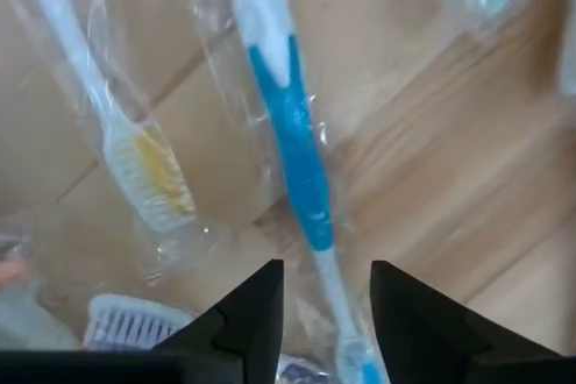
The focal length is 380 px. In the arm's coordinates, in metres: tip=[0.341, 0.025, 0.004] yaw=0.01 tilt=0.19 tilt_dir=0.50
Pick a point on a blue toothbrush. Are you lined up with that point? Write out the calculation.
Blue toothbrush: pixel (300, 185)
Where the gripper would land: (319, 257)
Error right in the picture ≈ -0.007 m
Error up in the picture ≈ 0.024 m
Picture right, in the arm's axes = (cos(yaw), sin(yaw)) = (cos(0.01), sin(0.01)) = (1.000, 0.010)
Picture up, in the arm's axes = (-sin(yaw), cos(yaw)) = (-0.010, 1.000)
Move = error right × picture right + error up × picture up = -0.007 × (1.000, 0.010) + 0.024 × (-0.010, 1.000) = (-0.007, 0.024) m
Goal = tip + move = (0.341, 0.025) + (-0.007, 0.024) = (0.334, 0.049) m
Distance to move = √((-0.007)² + 0.024²) = 0.025 m
Lined up (within 0.02 m)? 0.025 ≥ 0.02, so no
